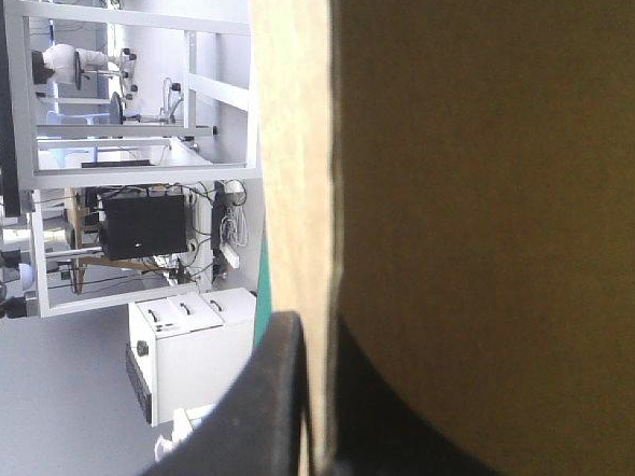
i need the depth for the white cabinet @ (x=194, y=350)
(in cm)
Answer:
Roughly 260 cm from the viewpoint.
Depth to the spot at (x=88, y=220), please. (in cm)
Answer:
Maybe 303 cm.
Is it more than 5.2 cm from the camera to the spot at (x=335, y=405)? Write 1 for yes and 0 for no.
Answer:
1
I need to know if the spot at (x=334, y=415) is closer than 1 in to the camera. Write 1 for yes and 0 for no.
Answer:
0
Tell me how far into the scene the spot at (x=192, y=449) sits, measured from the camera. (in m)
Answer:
Estimated at 0.07 m.
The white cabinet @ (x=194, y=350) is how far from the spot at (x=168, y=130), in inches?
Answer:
About 51 in apart.
